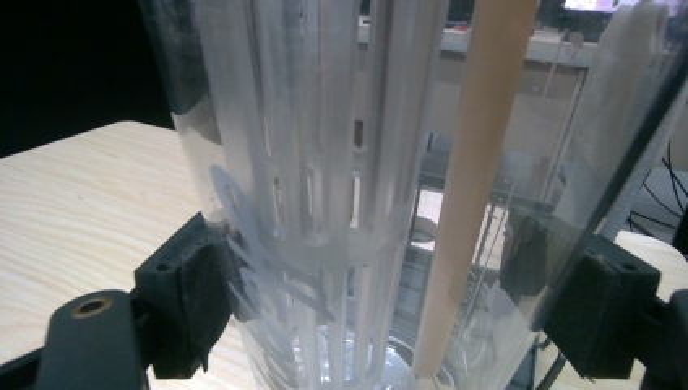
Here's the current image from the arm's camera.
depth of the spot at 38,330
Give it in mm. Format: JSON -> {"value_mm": 251}
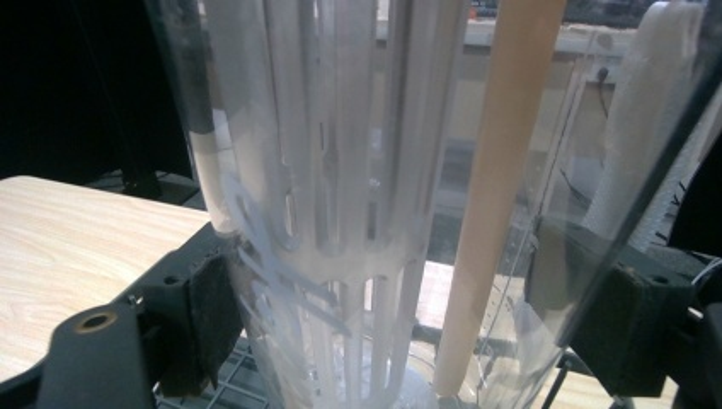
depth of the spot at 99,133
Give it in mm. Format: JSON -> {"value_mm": 1212}
